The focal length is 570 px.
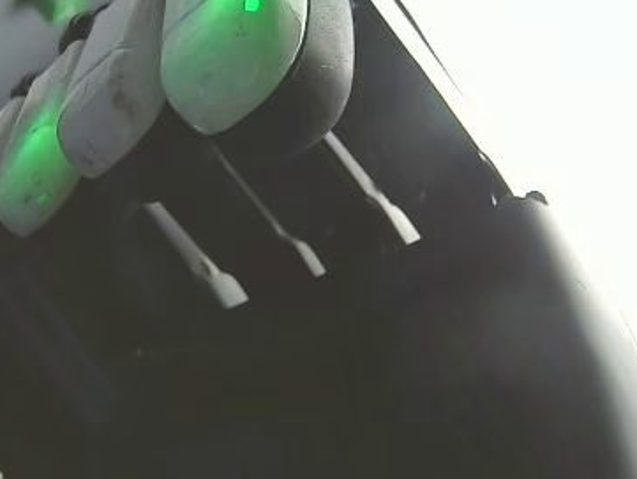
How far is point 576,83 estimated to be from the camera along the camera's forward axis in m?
0.505

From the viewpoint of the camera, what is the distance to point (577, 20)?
0.472m

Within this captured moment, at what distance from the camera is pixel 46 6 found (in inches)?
15.54

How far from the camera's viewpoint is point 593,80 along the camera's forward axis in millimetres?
499

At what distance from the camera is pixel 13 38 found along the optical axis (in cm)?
42.0

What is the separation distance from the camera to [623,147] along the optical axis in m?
0.530

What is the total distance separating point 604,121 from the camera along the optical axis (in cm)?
51.9

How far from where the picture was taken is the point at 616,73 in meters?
0.492

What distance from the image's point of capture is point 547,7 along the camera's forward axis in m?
0.471
